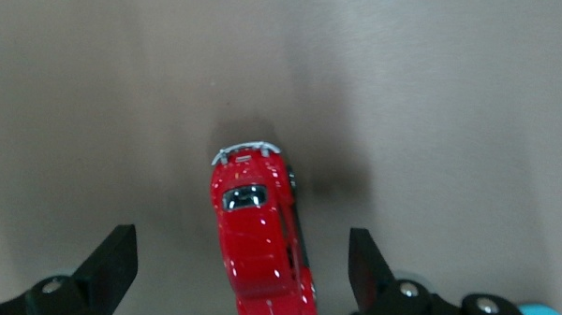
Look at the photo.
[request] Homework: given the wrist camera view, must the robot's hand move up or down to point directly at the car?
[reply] up
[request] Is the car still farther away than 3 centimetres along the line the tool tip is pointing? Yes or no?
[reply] no
